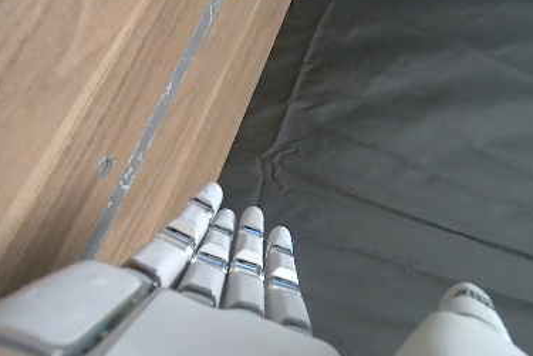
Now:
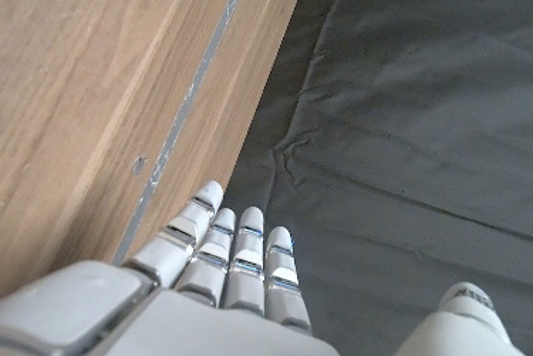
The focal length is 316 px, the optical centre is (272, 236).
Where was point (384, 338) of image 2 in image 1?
[372, 353]
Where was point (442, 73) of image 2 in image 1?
[431, 86]
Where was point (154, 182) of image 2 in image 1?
[125, 186]
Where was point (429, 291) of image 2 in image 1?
[418, 305]
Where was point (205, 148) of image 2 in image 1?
[186, 153]
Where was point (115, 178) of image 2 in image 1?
[76, 180]
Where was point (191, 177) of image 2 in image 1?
[170, 182]
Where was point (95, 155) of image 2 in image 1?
[49, 153]
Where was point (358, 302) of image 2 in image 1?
[346, 316]
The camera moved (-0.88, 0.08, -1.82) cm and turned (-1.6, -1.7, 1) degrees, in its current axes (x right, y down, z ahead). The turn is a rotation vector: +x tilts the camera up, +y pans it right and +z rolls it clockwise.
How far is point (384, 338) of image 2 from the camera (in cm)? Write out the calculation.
Match in image 1: (372, 353)
Lens distortion: small, but non-square pixels can throw off triangulation
Depth by eye: about 52.1 cm
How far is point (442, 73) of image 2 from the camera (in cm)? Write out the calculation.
Match in image 1: (431, 86)
Lens distortion: small, but non-square pixels can throw off triangulation
Depth by eye: about 65.5 cm
